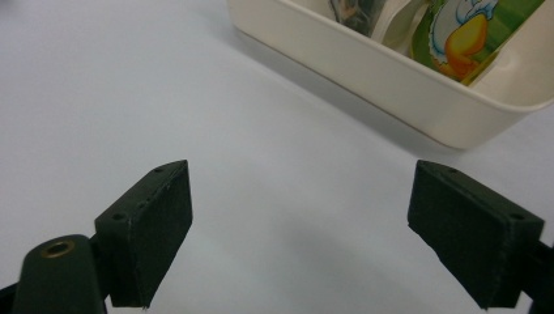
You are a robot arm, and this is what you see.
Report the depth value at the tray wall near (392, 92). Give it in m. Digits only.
0.172

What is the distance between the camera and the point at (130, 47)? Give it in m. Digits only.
0.222

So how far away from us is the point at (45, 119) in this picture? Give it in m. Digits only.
0.182

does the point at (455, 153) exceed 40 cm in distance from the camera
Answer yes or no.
No.

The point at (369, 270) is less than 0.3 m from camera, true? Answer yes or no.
Yes.

